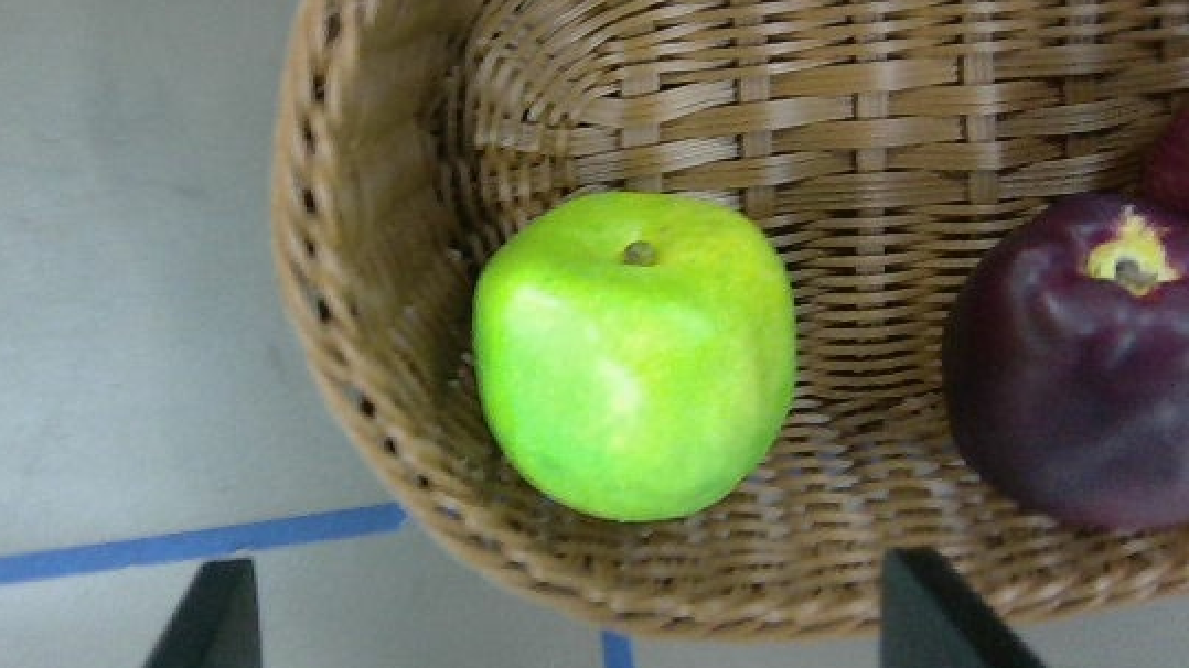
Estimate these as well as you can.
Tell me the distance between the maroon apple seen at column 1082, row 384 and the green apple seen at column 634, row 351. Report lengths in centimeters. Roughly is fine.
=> 11 cm
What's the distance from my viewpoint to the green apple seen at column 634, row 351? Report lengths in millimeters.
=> 235 mm
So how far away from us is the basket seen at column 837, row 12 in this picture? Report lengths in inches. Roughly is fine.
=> 11 in
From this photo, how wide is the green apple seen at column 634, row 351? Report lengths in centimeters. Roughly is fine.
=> 8 cm
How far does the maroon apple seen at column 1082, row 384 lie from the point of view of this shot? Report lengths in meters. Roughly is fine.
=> 0.25 m
